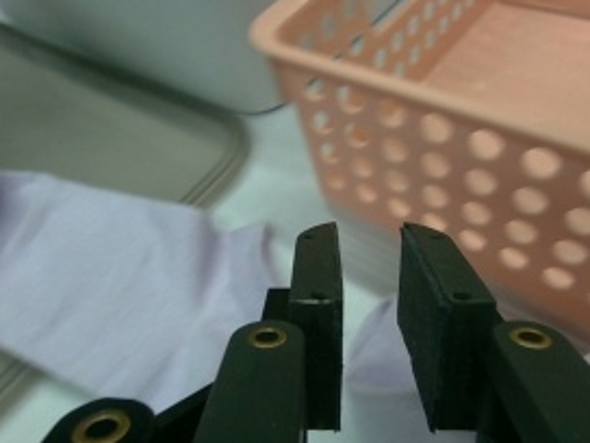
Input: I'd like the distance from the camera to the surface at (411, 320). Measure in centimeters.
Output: ~9 cm.
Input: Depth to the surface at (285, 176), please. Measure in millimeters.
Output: ~231 mm.
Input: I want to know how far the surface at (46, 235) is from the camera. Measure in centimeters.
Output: ~22 cm.
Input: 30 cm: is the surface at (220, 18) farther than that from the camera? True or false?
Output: False.
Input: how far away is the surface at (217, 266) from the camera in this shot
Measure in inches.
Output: ~8 in.
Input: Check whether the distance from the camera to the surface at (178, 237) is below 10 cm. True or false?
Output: False.
